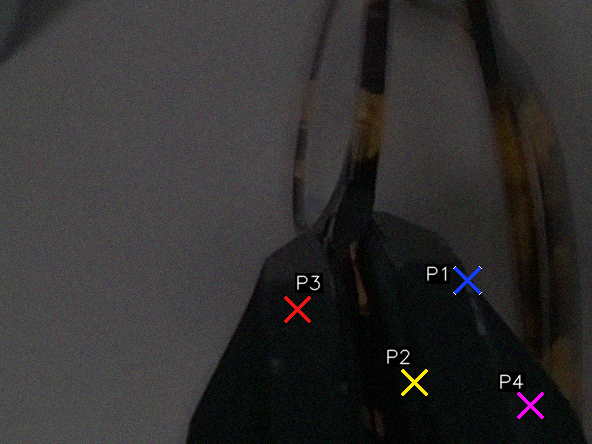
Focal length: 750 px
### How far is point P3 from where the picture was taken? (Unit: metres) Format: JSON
{"value_m": 0.072}

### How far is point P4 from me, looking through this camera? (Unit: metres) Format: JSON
{"value_m": 0.063}

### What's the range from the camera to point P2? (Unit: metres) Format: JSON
{"value_m": 0.064}

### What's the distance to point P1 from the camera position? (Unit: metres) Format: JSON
{"value_m": 0.075}

